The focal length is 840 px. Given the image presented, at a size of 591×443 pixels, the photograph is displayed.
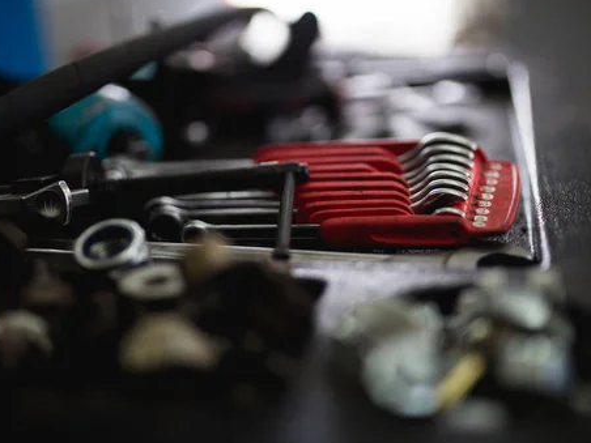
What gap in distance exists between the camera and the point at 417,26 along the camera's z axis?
2.17 m

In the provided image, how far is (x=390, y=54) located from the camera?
133 centimetres

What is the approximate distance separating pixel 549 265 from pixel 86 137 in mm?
425

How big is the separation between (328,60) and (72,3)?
1641mm

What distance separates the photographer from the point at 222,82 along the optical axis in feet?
3.21

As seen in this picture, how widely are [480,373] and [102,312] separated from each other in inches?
7.3

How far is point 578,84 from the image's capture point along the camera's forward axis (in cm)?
185

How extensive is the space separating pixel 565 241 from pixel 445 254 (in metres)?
0.07

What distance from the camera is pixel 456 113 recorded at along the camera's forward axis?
3.14 ft

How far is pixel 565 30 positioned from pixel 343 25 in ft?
1.97

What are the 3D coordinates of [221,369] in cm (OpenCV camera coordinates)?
(-3, 7, 39)

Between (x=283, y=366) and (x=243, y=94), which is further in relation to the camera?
(x=243, y=94)

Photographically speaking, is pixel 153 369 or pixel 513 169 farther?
pixel 513 169

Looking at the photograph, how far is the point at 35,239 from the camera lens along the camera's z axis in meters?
0.57

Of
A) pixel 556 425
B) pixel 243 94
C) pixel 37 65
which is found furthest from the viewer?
pixel 37 65

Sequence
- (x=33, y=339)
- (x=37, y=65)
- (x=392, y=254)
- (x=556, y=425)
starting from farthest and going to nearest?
(x=37, y=65), (x=392, y=254), (x=33, y=339), (x=556, y=425)

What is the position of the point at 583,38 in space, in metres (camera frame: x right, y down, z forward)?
(0.65, -0.41, 1.87)

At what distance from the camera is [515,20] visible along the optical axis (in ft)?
6.38

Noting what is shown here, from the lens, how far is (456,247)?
21.0 inches

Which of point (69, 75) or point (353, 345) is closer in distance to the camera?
point (353, 345)

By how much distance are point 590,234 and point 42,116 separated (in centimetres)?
36

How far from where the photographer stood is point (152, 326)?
1.30 ft

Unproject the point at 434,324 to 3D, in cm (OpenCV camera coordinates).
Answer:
(7, 5, 41)
